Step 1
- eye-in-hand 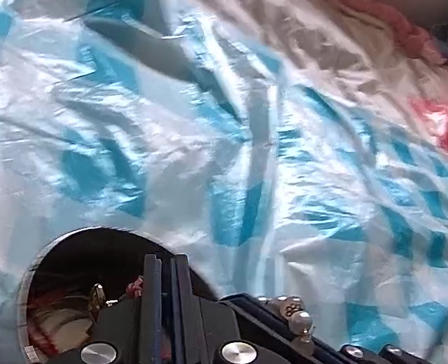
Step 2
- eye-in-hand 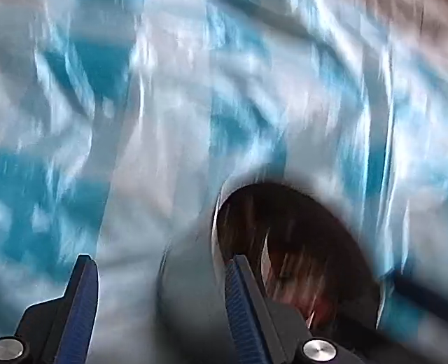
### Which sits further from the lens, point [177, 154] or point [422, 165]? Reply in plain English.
Point [422, 165] is the more distant one.

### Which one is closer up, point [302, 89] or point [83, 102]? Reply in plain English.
Point [83, 102], by the look of it.

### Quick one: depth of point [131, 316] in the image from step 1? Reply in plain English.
97 mm from the camera.

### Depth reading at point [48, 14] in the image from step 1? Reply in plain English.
325 mm from the camera.

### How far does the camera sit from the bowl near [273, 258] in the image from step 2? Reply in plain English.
It's 217 mm away.

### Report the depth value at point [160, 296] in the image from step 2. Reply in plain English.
About 185 mm from the camera.

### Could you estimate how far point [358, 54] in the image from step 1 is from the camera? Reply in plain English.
Roughly 830 mm from the viewpoint.

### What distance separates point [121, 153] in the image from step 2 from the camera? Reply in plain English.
214 mm from the camera.

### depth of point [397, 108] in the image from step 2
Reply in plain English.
421 mm from the camera.

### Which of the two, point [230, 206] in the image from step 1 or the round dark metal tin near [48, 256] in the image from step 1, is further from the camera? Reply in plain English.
Point [230, 206] in the image from step 1, it's more distant.

